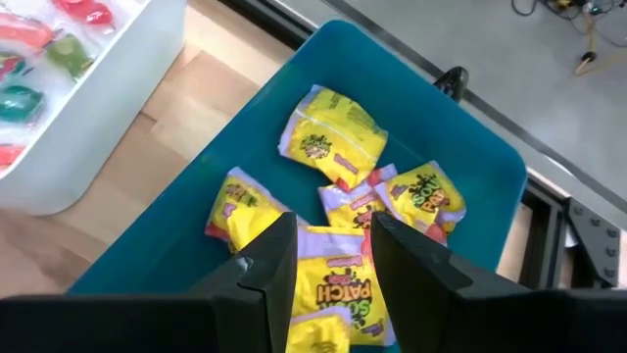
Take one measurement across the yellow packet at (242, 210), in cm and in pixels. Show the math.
True size ≈ 4.7 cm
Opposite edges: (220, 238), (261, 187)
Size in pixels = √((261 − 220)² + (238 − 187)²) = 65 px
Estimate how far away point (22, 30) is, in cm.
20.3
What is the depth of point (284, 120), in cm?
26.2
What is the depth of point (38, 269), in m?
0.189
